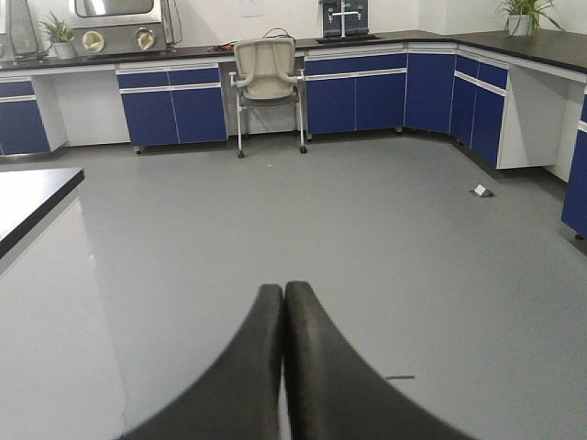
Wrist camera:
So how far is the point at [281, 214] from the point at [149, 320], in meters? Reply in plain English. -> roughly 1.00m
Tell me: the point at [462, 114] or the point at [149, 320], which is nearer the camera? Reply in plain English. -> It looks like the point at [149, 320] is nearer.
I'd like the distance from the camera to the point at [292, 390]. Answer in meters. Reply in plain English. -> Estimated at 0.09m.
